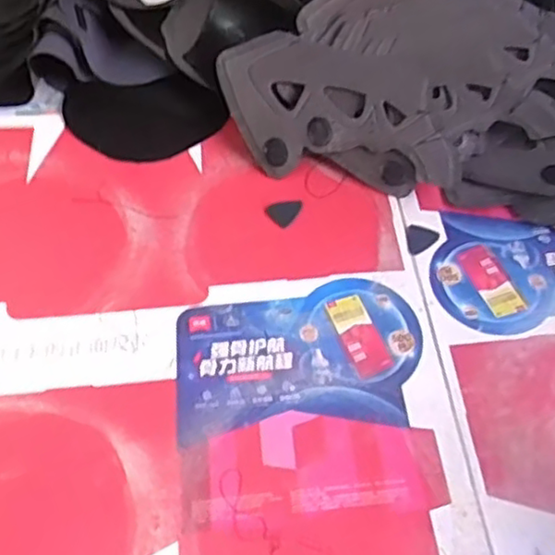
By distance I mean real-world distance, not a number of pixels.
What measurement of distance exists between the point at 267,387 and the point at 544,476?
0.187 meters

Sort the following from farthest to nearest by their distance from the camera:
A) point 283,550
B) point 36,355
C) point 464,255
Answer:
point 464,255 > point 36,355 > point 283,550

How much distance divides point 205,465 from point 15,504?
0.386ft

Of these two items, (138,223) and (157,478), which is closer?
(157,478)

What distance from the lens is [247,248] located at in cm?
54.7

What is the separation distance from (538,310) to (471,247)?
0.234ft

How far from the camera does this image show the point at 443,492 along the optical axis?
0.447m

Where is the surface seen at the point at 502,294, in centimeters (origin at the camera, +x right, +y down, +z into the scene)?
(17.2, 1.1, 52.6)

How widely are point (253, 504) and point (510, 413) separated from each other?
0.181m

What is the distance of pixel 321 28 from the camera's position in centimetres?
59.0

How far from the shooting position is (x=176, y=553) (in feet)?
1.395

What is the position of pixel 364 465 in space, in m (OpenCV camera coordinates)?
(0.056, 0.119, 0.454)

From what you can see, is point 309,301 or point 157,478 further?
point 309,301

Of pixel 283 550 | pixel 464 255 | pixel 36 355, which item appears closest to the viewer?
pixel 283 550

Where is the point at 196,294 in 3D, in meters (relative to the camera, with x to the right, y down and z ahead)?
(-0.061, 0.011, 0.521)

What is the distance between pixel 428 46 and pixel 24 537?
0.479 m

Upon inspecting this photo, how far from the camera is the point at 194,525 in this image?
43.3 centimetres

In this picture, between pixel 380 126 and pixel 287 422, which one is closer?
pixel 287 422

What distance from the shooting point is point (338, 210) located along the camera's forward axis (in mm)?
569

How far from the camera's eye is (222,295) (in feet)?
1.711

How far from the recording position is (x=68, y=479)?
1.470 feet

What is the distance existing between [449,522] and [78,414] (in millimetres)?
248

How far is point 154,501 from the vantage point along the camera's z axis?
441 mm
